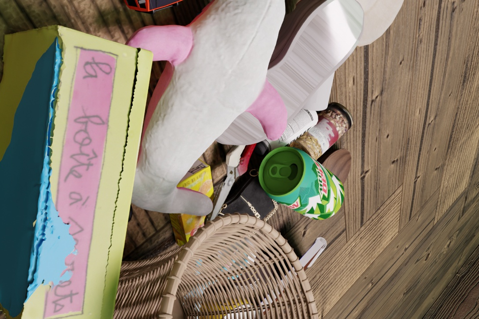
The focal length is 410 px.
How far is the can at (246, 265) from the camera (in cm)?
69.1
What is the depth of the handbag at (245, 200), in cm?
63.8
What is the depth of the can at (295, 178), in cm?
62.3
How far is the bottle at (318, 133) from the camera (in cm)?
68.1
